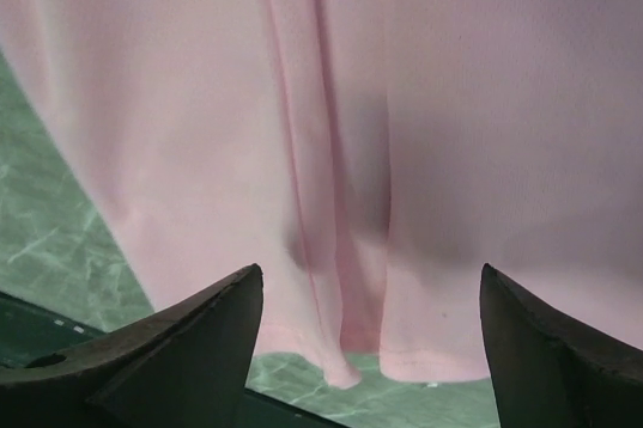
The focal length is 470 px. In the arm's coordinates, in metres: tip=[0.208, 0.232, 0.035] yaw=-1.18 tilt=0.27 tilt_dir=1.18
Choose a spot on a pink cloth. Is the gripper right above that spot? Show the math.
Pink cloth: at (369, 117)
Where the gripper would land: (384, 229)
Error right in the image ≈ -0.005 m
Error up in the image ≈ 0.043 m
Image right, in the arm's axes = (cos(yaw), sin(yaw)) = (cos(-1.18), sin(-1.18)) = (0.381, -0.925)
Image up, in the arm's axes = (-sin(yaw), cos(yaw)) = (0.925, 0.381)
Move = error right × image right + error up × image up = -0.005 × (0.381, -0.925) + 0.043 × (0.925, 0.381) = (0.038, 0.021) m
Target = tip + move = (0.208, 0.232) + (0.038, 0.021) = (0.246, 0.253) m
Length of the move = √(0.038² + 0.021²) = 0.043 m
Lined up (within 0.02 m)? 0.043 ≥ 0.02, so no
